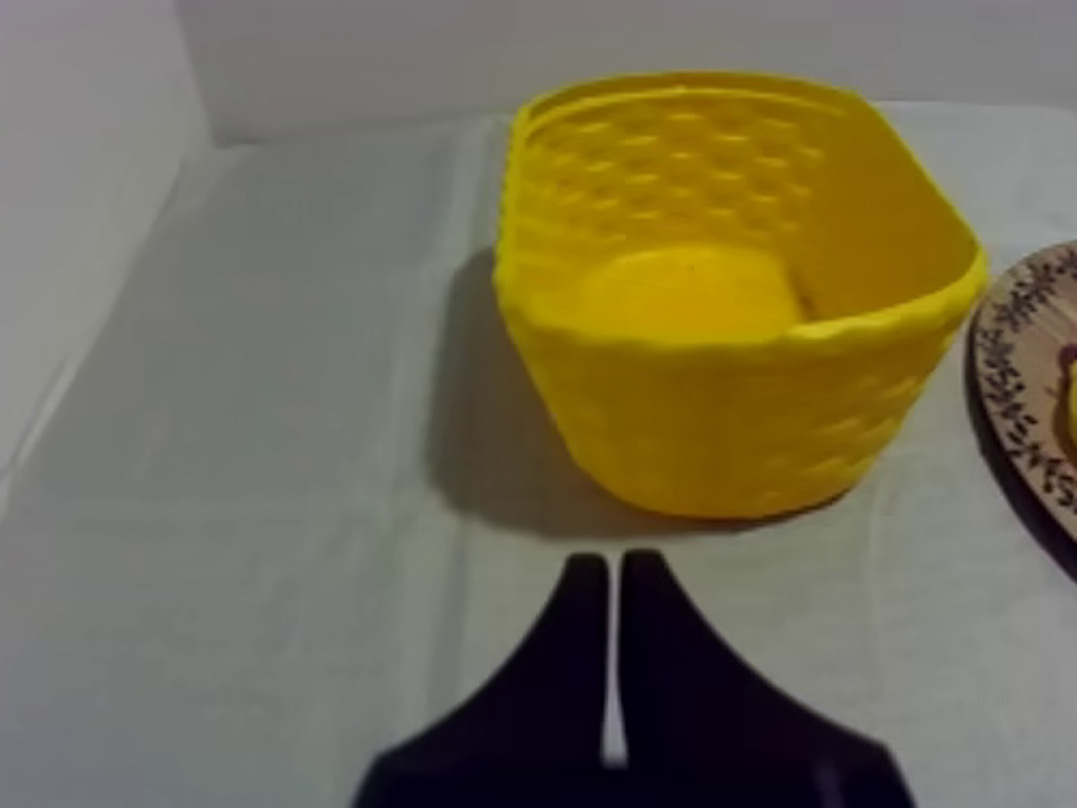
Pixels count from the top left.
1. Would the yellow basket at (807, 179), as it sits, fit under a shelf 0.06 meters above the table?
No.
